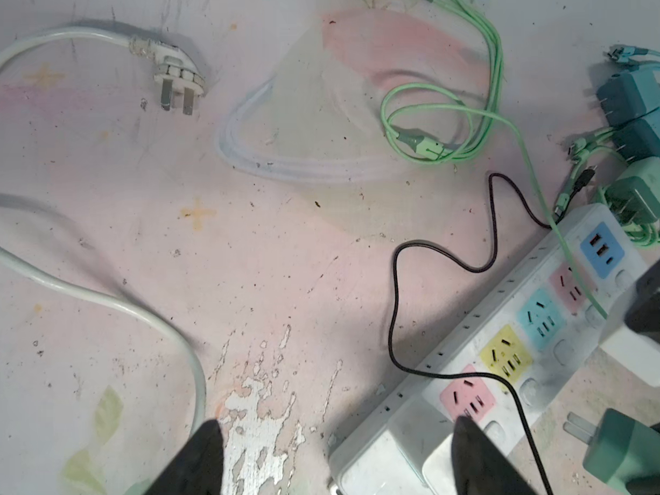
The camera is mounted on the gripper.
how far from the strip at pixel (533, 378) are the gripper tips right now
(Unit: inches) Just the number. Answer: 9.6
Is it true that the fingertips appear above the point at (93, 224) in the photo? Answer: no
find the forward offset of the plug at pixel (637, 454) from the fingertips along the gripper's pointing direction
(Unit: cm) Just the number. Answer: 6.3
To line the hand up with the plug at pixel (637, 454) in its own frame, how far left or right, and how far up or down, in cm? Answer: right 17.1, then down 10.9
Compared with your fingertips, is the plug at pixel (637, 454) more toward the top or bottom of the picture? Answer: bottom
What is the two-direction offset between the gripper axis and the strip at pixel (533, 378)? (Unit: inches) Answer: right 6.1, then down 5.2
